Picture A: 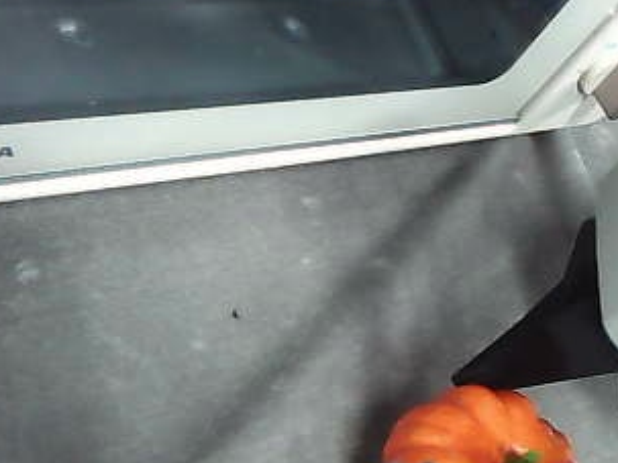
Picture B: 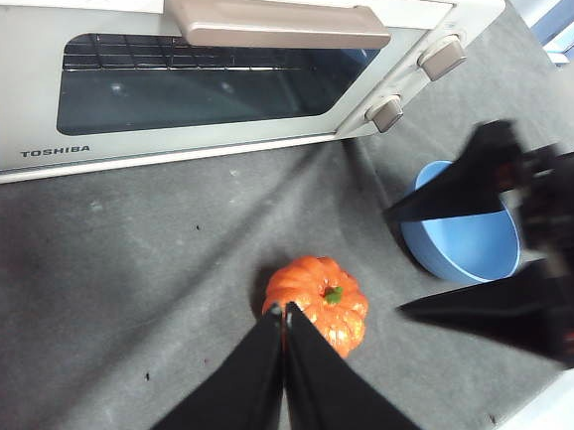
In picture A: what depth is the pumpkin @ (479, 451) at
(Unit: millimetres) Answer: 329 millimeters or so.
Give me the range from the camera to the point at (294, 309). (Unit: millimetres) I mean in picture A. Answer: That's 402 millimeters.
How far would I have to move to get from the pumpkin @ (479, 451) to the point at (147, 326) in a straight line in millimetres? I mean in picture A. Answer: 139 millimeters
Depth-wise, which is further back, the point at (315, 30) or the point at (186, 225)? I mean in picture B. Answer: Probably the point at (186, 225).
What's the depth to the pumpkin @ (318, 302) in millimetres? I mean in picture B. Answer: 346 millimeters, roughly.
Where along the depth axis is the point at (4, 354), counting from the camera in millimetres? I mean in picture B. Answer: 283 millimeters from the camera.
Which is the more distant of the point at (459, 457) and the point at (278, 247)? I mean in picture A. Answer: The point at (278, 247).
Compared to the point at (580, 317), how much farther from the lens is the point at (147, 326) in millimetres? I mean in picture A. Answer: by 71 millimeters
